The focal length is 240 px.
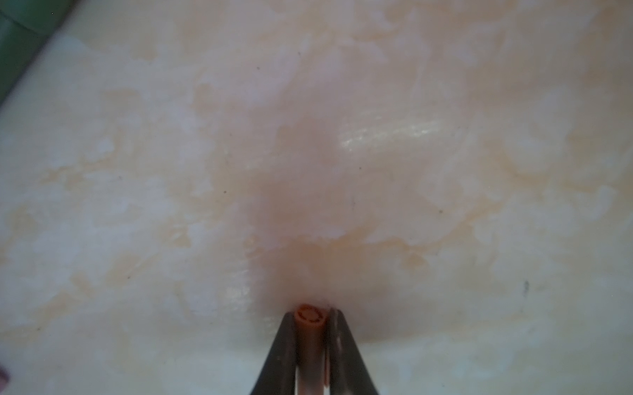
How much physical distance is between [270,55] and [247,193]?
46 mm

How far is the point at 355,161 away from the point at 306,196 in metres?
0.022

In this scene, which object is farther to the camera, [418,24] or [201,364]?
[201,364]

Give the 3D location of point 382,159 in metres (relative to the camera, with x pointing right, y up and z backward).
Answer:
(0.024, 0.013, -0.085)

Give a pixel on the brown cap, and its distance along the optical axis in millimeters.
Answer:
(309,314), 92 millimeters

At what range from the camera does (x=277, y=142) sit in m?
0.084

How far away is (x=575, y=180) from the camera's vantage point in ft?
0.285

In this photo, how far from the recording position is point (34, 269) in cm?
9.5

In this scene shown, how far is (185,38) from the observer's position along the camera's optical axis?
76mm

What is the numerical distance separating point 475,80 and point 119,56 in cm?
12.1

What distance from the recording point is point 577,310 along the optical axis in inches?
3.86

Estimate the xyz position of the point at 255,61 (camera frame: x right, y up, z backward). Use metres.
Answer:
(-0.021, 0.043, -0.078)

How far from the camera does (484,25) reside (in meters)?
0.076

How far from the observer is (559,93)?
80 millimetres

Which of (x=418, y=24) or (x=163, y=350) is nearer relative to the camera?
(x=418, y=24)

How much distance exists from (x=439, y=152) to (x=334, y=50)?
4.9 cm

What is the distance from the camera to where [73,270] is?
95 millimetres
